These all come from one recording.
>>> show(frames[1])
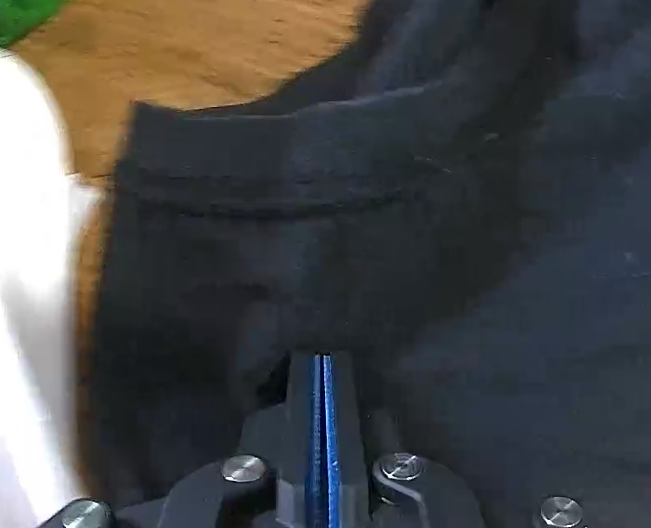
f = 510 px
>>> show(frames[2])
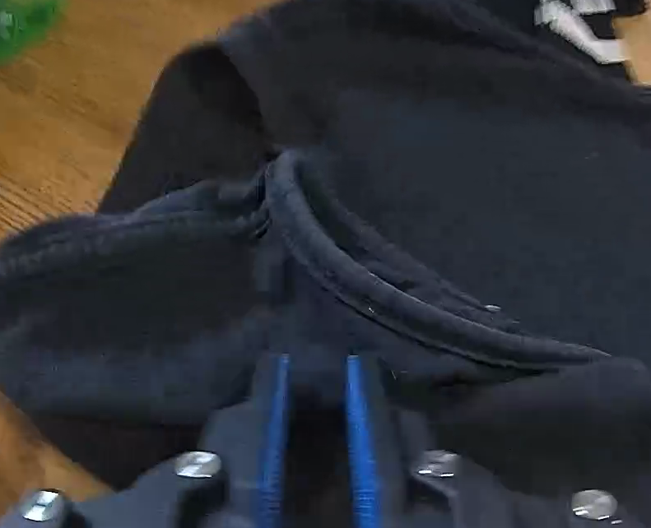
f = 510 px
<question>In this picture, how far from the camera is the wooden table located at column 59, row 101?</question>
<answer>Around 0.199 m.</answer>
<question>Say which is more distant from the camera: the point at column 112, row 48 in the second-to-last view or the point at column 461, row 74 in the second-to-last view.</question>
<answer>The point at column 112, row 48 in the second-to-last view.</answer>
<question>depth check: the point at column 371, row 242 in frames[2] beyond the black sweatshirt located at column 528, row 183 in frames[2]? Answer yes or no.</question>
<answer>No.</answer>
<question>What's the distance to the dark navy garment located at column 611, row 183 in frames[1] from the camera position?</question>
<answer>Around 0.129 m.</answer>
